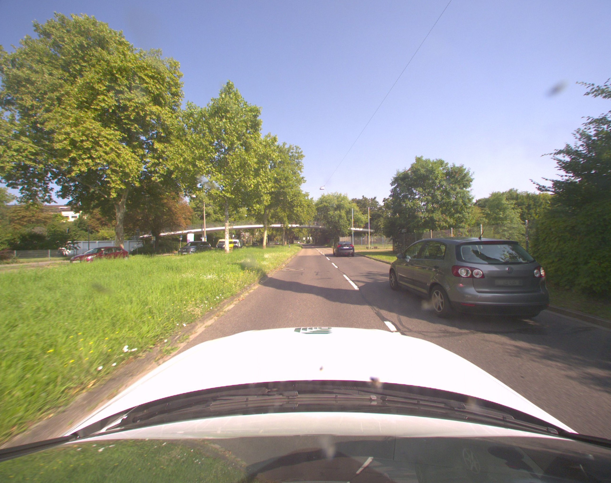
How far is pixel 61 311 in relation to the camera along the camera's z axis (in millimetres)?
3737

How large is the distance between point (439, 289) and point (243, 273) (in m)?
5.94

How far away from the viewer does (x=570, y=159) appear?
559 cm

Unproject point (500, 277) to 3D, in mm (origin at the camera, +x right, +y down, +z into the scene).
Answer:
(2961, 541, 3419)

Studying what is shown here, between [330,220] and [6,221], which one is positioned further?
[6,221]

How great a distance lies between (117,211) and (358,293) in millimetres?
29036

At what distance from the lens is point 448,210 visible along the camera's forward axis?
719 inches

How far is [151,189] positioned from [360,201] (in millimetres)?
47903

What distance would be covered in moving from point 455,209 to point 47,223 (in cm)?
8549

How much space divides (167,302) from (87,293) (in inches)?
59.2

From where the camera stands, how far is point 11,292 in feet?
15.3

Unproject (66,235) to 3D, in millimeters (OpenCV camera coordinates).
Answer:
(-28650, -716, 28209)

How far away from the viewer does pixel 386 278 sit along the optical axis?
888 centimetres

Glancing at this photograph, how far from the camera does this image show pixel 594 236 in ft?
16.0

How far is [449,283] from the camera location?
13.1 ft

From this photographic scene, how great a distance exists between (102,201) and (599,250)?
38.7 m

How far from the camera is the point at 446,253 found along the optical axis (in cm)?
475

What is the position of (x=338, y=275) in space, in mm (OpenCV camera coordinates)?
(1472, 1448, 10020)

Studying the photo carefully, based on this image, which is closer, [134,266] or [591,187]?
[591,187]

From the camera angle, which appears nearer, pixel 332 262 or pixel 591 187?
pixel 591 187

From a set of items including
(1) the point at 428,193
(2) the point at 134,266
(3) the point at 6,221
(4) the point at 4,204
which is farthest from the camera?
(4) the point at 4,204

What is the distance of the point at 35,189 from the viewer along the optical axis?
21.3 m

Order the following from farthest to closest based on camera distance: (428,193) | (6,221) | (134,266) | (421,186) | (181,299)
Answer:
(6,221) → (428,193) → (421,186) → (134,266) → (181,299)
